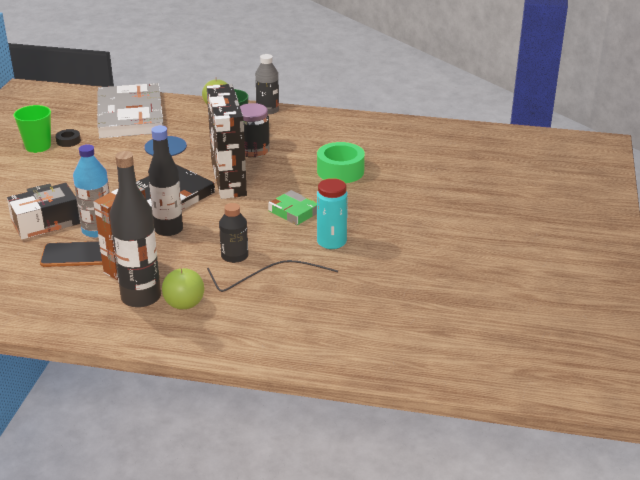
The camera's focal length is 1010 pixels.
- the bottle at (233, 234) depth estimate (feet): 6
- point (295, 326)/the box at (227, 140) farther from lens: box at (227, 140)
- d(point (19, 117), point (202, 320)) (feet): 3
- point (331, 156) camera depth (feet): 8
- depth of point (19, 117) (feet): 8
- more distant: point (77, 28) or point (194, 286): point (77, 28)
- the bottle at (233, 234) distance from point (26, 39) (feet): 13
